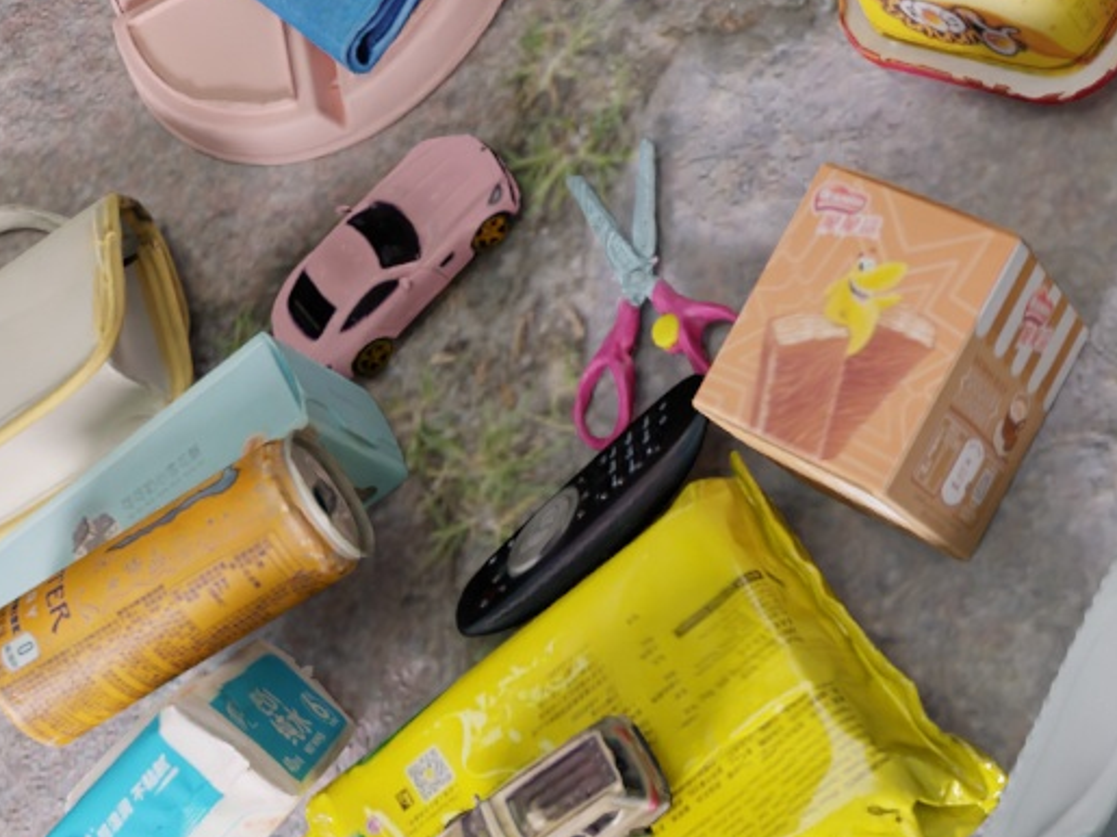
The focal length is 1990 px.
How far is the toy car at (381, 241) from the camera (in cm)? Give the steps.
Edge pixels: (494, 151), (303, 354)
True size across the view ~ 11.5 cm
Size in the image = sqrt((494 - 303)**2 + (354 - 151)**2) = 279 px
Distance from the camera = focal length * true size / size in the image = 1990 * 11.5 / 279 = 82.0 cm
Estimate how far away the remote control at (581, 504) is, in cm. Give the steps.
Edge pixels: (464, 636), (703, 417)
True size across the view ~ 12.1 cm
Size in the image = sqrt((703 - 464)**2 + (636 - 417)**2) = 324 px
Distance from the camera = focal length * true size / size in the image = 1990 * 12.1 / 324 = 74.3 cm
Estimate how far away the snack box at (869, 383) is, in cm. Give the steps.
Edge pixels: (756, 280), (1038, 433)
True size across the view ~ 10.8 cm
Size in the image = sqrt((1038 - 756)**2 + (433 - 280)**2) = 321 px
Distance from the camera = focal length * true size / size in the image = 1990 * 10.8 / 321 = 67.0 cm
